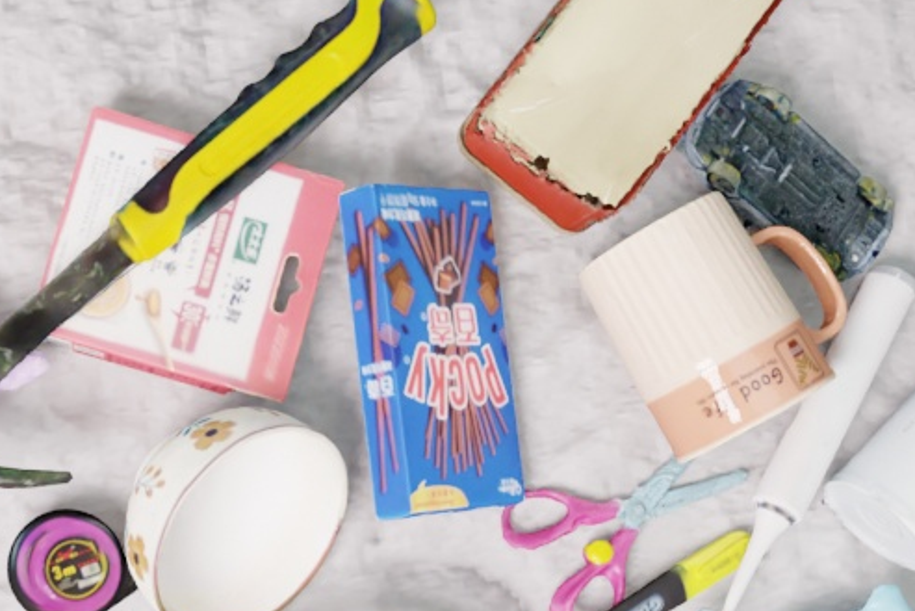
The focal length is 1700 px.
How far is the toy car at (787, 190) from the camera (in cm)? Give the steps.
Edges: (707, 106), (874, 261)
Real size ~ 11.4 cm
Apparent size = sqrt((874 - 707)**2 + (261 - 106)**2) = 228 px
Distance = focal length * real size / apparent size = 1700 * 11.4 / 228 = 85.0 cm
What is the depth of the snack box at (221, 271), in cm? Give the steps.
Edges: (59, 217), (316, 296)
Real size ~ 12.9 cm
Apparent size = sqrt((316 - 59)**2 + (296 - 217)**2) = 269 px
Distance = focal length * real size / apparent size = 1700 * 12.9 / 269 = 81.5 cm
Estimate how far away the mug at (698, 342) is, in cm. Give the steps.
Edges: (626, 368), (824, 259)
Real size ~ 11.0 cm
Apparent size = sqrt((824 - 626)**2 + (368 - 259)**2) = 226 px
Distance = focal length * real size / apparent size = 1700 * 11.0 / 226 = 82.7 cm
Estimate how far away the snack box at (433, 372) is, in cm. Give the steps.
Edges: (409, 185), (448, 513)
Real size ~ 15.9 cm
Apparent size = sqrt((448 - 409)**2 + (513 - 185)**2) = 330 px
Distance = focal length * real size / apparent size = 1700 * 15.9 / 330 = 81.9 cm
